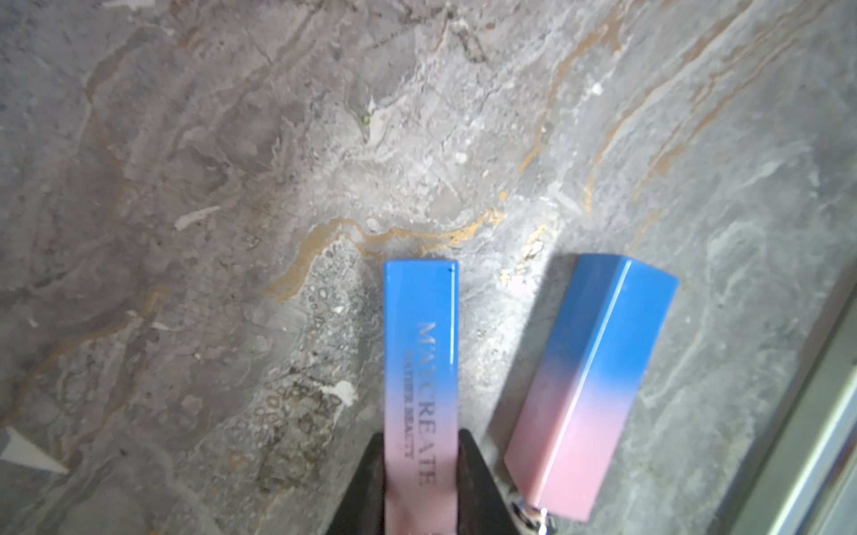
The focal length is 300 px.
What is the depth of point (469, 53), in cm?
8.7
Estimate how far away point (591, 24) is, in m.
0.09
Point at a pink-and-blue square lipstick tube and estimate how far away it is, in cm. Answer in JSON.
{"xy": [415, 458], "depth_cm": 7.7}
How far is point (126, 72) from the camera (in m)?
0.08
